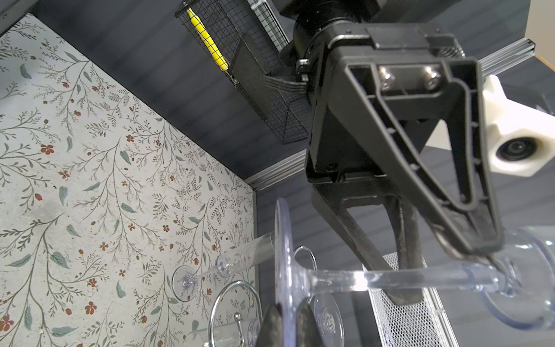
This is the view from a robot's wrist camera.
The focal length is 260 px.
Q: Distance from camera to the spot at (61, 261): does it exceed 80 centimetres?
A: nope
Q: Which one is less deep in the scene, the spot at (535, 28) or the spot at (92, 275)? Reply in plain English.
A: The spot at (535, 28) and the spot at (92, 275) differ in depth, and the closer of them is the spot at (92, 275).
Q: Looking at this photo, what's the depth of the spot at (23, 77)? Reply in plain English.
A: From the lens, the spot at (23, 77) is about 46.8 centimetres away.
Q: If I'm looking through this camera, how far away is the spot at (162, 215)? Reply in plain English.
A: The distance between the lens and the spot at (162, 215) is 60.4 centimetres.
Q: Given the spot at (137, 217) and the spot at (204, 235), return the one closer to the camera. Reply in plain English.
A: Between the spot at (137, 217) and the spot at (204, 235), the one more in the foreground is the spot at (137, 217).
